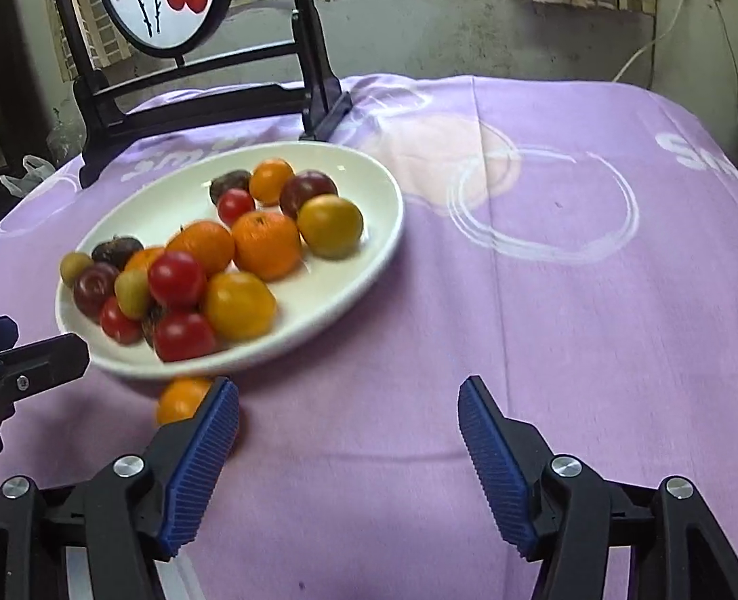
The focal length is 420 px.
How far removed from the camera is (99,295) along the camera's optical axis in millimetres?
225

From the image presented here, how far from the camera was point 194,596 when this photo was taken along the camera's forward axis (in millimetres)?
132

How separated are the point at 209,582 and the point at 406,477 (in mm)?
98

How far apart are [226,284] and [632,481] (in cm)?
21.7

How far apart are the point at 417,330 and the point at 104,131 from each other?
0.541 m

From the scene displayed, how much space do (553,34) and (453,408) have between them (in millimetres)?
980

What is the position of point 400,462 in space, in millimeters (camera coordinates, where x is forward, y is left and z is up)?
(173, -14, -71)

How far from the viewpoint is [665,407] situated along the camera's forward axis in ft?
0.526

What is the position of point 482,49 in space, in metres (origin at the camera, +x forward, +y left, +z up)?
(0.854, -0.282, 0.601)

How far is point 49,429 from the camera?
195mm

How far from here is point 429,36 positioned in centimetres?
86.0

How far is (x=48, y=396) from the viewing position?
0.701ft

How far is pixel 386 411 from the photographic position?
0.630 ft

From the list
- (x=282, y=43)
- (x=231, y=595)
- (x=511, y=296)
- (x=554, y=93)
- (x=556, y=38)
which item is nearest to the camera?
(x=231, y=595)

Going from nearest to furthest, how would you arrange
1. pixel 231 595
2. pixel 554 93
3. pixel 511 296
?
1. pixel 231 595
2. pixel 511 296
3. pixel 554 93

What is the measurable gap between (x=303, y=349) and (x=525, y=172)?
222mm

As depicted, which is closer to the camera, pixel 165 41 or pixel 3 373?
pixel 3 373

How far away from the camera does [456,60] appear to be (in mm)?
893

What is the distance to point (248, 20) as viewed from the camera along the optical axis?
88.9cm

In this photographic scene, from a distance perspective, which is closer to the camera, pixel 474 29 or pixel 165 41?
pixel 165 41

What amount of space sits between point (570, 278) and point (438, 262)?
0.271 ft

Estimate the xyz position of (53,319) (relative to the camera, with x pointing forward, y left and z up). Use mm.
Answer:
(267, 253, -20)
